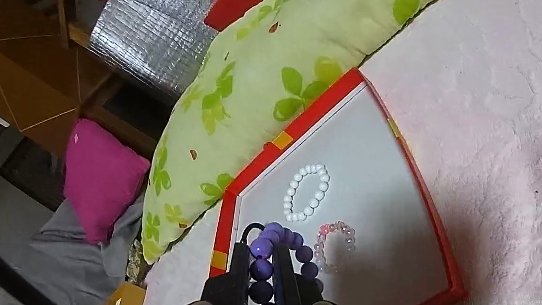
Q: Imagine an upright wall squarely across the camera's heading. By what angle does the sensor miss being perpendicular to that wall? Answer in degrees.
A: 67
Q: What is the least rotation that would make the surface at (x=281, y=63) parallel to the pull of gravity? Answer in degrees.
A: 34
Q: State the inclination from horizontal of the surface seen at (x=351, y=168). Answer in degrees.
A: 1
